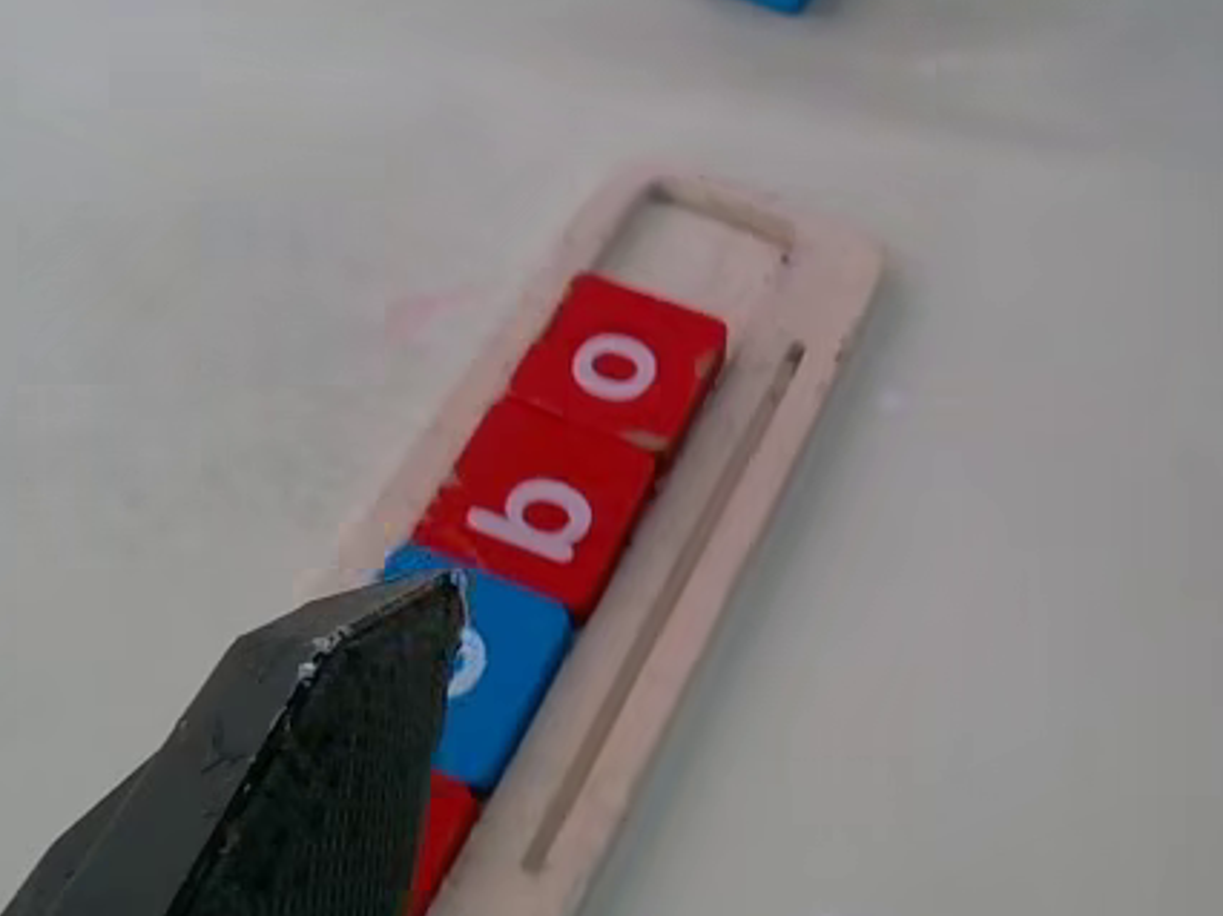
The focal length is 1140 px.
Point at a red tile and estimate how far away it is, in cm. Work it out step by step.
Position in the image: (627, 363)
Edges: (545, 333), (704, 392)
Span in pixels = √((704 - 545)² + (392 - 333)²) = 170 px
True span ≈ 3.1 cm
Distance = focal length · true span / span in pixels = 1140 · 3.1 / 170 = 20.8 cm
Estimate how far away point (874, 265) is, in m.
0.227
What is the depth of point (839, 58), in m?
0.258
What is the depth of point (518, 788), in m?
0.167
